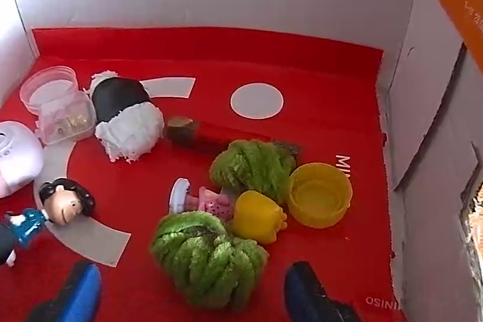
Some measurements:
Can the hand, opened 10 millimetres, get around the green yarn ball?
no
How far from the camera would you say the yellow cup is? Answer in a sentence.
The z-distance from the camera to the yellow cup is 161 millimetres.
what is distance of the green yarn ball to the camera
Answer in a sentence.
Relative to the camera, the green yarn ball sits at a depth of 127 millimetres.
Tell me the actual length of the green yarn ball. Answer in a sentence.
Tip to tip, the green yarn ball measures about 43 millimetres.
